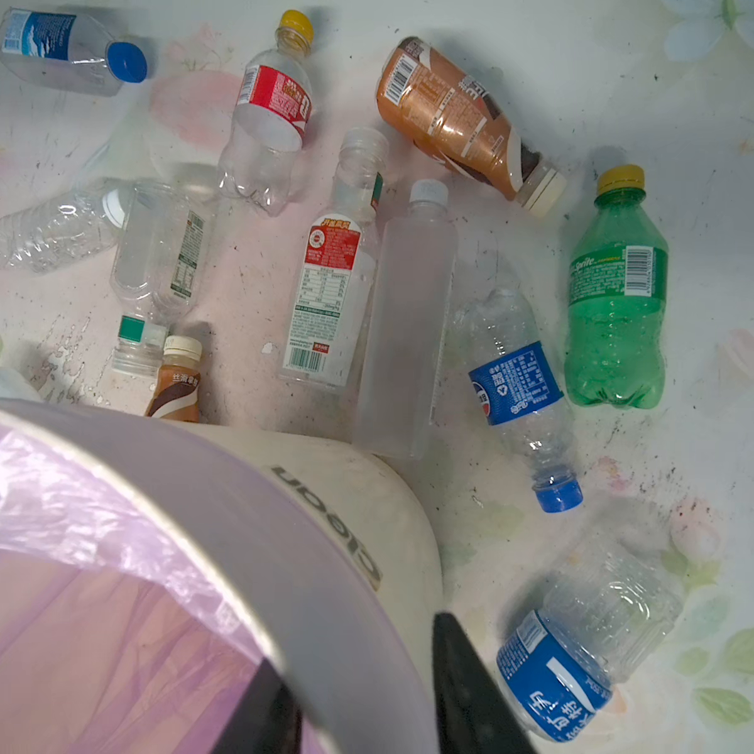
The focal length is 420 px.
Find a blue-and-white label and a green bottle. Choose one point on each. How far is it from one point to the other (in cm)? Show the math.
Blue-and-white label: pixel (556, 689), depth ≈ 27.3 cm
Green bottle: pixel (619, 262), depth ≈ 28.6 cm
Offset across the image ≈ 26.5 cm
Depth offset = 28.6 - 27.3 = 1.3 cm
Distance = √(offset across the image² + depth offset²) = √(26.5² + 1.3²) = 26.5 cm
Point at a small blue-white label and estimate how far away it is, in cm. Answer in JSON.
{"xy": [36, 32], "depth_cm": 41.8}
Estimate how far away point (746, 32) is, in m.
0.333
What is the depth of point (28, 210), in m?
0.472
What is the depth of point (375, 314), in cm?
33.4
